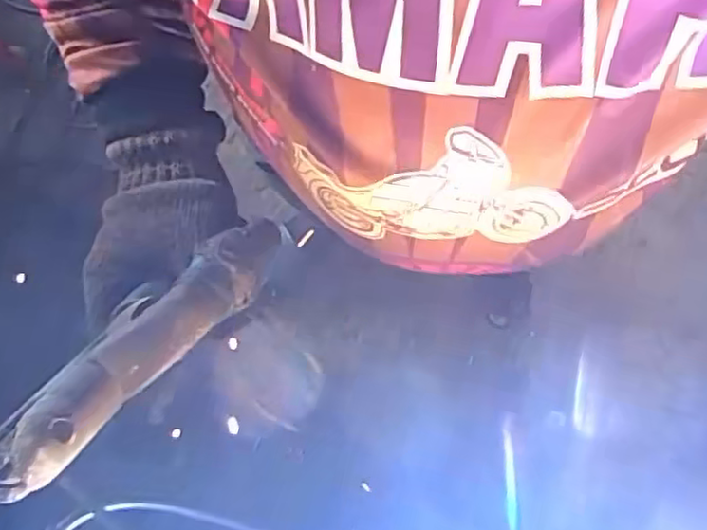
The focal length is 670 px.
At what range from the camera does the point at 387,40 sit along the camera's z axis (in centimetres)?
24.7

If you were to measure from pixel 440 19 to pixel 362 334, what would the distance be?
1068 millimetres

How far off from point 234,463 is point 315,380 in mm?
212

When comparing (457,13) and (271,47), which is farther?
(271,47)

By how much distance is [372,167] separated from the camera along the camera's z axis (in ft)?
0.929

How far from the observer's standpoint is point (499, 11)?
23.0cm

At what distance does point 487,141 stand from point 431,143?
0.022m

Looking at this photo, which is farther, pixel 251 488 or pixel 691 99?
pixel 251 488

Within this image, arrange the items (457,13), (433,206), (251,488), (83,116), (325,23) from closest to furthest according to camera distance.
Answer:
(457,13)
(325,23)
(433,206)
(251,488)
(83,116)

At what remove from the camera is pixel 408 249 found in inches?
13.26

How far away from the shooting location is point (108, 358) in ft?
0.883

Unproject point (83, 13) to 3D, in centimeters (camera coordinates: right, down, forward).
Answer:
(-14.5, -13.5, 34.8)

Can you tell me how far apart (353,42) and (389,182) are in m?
0.062

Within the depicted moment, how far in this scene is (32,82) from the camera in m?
1.301

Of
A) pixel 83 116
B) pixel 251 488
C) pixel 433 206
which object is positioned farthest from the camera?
pixel 83 116

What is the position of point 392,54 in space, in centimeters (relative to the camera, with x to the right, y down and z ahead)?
(1.5, -7.9, 24.9)

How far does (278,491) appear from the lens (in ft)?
3.620

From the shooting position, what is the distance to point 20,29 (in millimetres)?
1344

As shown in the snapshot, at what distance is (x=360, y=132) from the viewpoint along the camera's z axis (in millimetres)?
275

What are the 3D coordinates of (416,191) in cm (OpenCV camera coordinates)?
(2.7, -3.2, 28.7)

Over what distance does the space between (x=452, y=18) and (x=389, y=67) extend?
0.030 m

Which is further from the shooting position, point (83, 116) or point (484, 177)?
point (83, 116)

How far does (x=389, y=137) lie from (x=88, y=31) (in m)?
0.194
